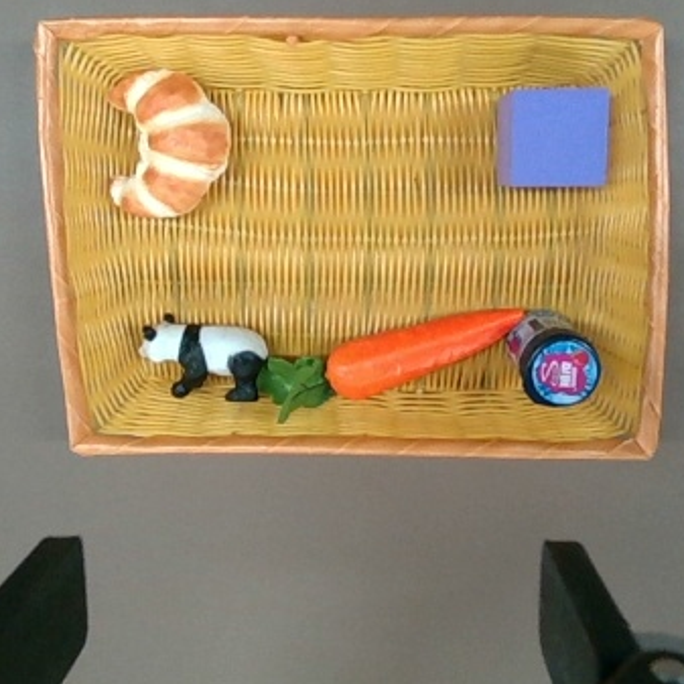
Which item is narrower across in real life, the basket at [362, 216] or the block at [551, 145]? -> The block.
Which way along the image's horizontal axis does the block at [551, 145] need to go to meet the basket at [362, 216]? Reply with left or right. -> Left.
